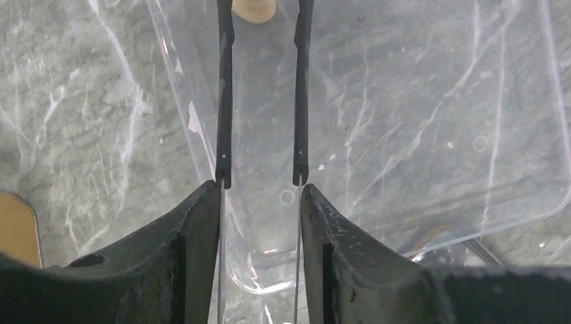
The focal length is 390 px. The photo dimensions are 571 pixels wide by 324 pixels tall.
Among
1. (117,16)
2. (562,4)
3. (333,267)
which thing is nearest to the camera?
(333,267)

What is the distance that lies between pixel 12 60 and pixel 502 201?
352 millimetres

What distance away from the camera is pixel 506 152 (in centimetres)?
28.4

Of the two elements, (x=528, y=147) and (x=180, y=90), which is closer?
(x=180, y=90)

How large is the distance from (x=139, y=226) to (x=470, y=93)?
0.249 meters

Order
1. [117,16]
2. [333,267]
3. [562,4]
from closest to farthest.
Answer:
[333,267]
[117,16]
[562,4]

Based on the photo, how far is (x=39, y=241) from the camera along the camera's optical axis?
0.876 feet

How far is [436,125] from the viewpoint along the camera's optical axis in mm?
276

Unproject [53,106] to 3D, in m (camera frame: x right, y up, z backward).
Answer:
(-0.153, 0.037, -0.252)

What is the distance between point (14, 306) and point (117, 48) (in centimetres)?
24.2

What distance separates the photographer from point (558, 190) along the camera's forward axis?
292 millimetres

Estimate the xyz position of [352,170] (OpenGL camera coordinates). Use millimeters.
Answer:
(47, -5, -277)

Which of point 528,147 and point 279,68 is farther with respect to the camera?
point 528,147

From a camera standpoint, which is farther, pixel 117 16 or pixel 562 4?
pixel 562 4

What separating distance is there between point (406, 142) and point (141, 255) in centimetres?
23.0

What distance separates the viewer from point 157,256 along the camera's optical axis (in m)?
0.078

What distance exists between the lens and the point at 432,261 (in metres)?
0.294

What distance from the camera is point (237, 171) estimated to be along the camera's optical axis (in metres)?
0.271

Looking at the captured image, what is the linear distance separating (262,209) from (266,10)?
13.3 cm

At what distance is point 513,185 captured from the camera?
0.947ft

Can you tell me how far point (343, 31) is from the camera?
25.9 cm

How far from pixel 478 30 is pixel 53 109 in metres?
0.292

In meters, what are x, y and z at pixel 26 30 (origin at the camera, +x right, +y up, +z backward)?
(-0.167, 0.084, -0.242)
